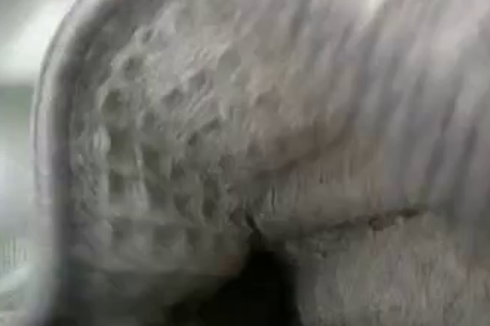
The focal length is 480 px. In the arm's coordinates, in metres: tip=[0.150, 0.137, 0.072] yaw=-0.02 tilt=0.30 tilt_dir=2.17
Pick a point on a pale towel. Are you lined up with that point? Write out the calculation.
Pale towel: pixel (407, 147)
Going straight down, the gripper lands at: (337, 278)
Gap right in the picture ~ 0.013 m
Gap up in the picture ~ 0.029 m
Picture right, in the arm's axes = (cos(yaw), sin(yaw)) = (cos(-0.02), sin(-0.02)) = (1.000, -0.020)
Picture up, in the arm's axes = (-sin(yaw), cos(yaw)) = (0.020, 1.000)
Move = gap right * picture right + gap up * picture up = 0.013 * (1.000, -0.020) + 0.029 * (0.020, 1.000) = (0.014, 0.029) m
Target = tip + move = (0.150, 0.137) + (0.014, 0.029) = (0.164, 0.166) m
Length of the move = sqrt(0.014**2 + 0.029**2) = 0.032 m
Lined up (within 0.02 m)? 0.032 >= 0.02, so no
